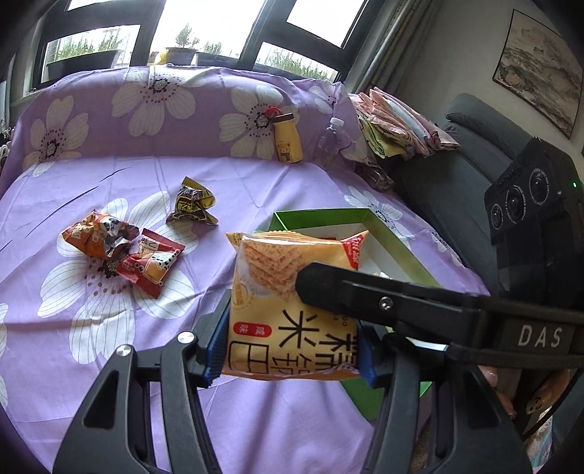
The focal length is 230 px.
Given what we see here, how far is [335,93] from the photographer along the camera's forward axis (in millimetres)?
618

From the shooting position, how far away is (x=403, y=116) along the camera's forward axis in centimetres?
68.9

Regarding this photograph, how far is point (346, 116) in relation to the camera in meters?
0.616

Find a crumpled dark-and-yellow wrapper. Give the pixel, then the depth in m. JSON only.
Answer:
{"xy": [192, 202], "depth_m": 0.285}

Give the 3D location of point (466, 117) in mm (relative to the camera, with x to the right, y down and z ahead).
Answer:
(829, -579, 703)

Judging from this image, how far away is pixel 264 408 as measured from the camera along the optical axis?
0.165 meters

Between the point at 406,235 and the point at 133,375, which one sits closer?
the point at 133,375

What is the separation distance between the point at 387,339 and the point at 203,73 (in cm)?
65.8

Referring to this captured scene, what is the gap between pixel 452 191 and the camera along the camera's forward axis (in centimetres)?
68.5

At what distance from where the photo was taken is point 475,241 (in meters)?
0.598

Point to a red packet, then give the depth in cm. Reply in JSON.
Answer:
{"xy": [153, 264], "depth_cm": 21.9}

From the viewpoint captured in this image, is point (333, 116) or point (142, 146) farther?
point (333, 116)

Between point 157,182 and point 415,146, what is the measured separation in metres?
0.842

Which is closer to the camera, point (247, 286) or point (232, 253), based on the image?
point (247, 286)

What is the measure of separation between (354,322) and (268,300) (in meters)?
0.038

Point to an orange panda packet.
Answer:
(97, 235)

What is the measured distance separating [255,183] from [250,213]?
0.346ft

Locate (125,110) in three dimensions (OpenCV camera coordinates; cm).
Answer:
(-39.0, -29.9, 34.8)

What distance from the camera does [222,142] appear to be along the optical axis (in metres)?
0.518

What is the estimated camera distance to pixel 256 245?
104 mm
